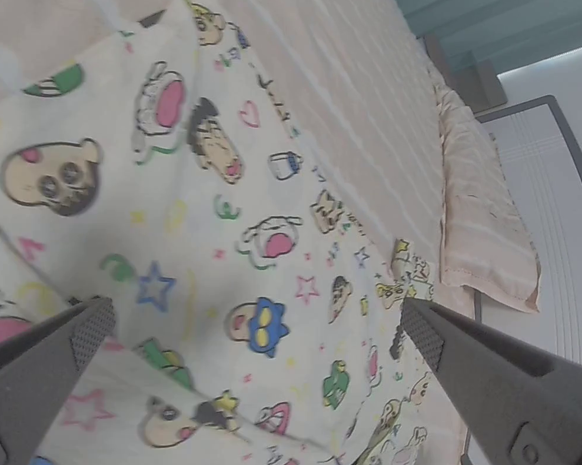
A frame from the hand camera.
Which sits further from the lens, the point at 189,56 or the point at 491,284?
The point at 491,284.

Quick one: depth of the point at 476,218?
About 66.8 centimetres.

What's the z-distance of the point at 70,40 from the camera?
About 11.9 centimetres.

Compute the norm of the vector from the point at 476,218 to the point at 189,56.
About 71.3 centimetres.

Is it more than 20 centimetres from the camera to the point at 15,121?
No.

If I'm looking through this camera, how far away is the point at 516,48?
About 116.7 centimetres.

Let me know the depth of the point at 105,145.
About 13.4 centimetres.

